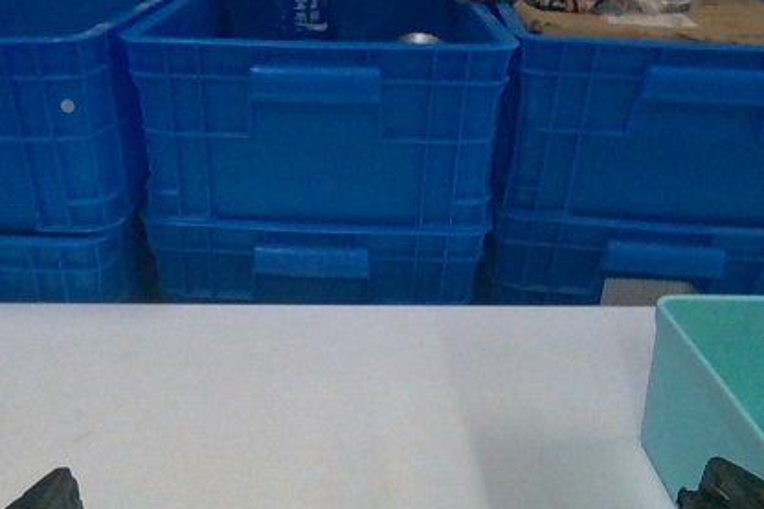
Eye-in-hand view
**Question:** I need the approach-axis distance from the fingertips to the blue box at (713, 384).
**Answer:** 22.5 centimeters in the pointing direction.

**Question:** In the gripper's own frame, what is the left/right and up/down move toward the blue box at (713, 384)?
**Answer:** The gripper should go 18.8 centimeters to the right and 15.1 centimeters down.

